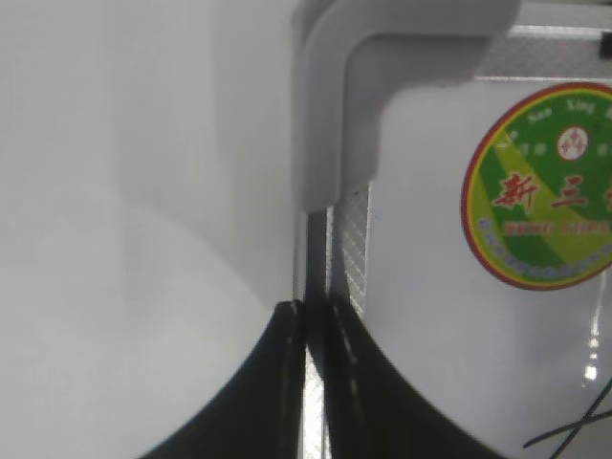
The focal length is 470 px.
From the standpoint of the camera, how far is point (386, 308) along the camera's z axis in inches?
5.04

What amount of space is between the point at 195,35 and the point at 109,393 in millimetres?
94

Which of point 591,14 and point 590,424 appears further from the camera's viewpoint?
point 590,424

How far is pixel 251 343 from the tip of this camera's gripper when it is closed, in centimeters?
2.0

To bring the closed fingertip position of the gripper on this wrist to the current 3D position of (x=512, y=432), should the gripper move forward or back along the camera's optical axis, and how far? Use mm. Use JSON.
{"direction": "forward", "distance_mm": 27}

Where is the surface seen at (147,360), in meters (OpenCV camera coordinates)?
(-0.042, 0.039, 0.126)

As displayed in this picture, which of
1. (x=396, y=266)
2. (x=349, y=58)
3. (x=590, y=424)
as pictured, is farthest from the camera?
(x=590, y=424)

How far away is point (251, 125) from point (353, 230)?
3.7cm

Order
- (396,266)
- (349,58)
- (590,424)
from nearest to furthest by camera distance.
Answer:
(349,58)
(396,266)
(590,424)

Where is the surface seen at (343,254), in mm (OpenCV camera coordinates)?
(10, 11, 122)

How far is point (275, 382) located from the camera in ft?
0.265

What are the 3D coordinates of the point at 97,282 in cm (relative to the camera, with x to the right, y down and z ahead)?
(-5.2, 1.7, 11.8)

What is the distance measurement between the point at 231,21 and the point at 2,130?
0.056m

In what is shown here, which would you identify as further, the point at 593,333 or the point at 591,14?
the point at 593,333

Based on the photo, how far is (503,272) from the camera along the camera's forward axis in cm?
12.9

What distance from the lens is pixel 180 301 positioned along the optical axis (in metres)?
0.122

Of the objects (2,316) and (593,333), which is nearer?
(2,316)

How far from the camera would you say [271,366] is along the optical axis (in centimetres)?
8.6

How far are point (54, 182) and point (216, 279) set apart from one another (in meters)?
0.044

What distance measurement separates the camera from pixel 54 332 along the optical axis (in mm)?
120

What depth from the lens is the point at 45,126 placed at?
0.106m

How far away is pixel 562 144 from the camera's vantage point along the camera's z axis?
0.120 meters

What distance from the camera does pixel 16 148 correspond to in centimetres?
10.6

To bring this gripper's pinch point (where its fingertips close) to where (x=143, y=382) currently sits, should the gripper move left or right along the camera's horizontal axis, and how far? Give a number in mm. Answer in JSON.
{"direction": "left", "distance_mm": 46}

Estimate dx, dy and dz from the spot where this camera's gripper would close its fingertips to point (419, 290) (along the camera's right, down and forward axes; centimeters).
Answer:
(2.8, -1.5, 0.8)

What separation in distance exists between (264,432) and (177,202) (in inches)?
2.55

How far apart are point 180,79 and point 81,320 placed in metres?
0.065
